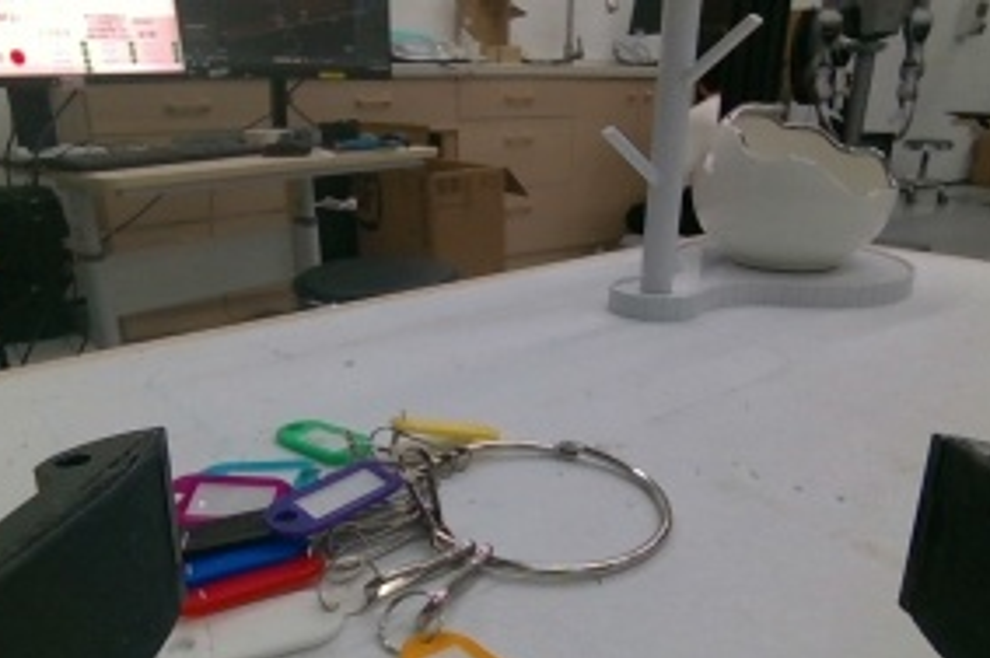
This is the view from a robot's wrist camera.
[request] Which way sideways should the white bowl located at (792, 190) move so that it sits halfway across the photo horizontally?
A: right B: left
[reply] B: left
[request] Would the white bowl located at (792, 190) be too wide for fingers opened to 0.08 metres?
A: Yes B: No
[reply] A: Yes
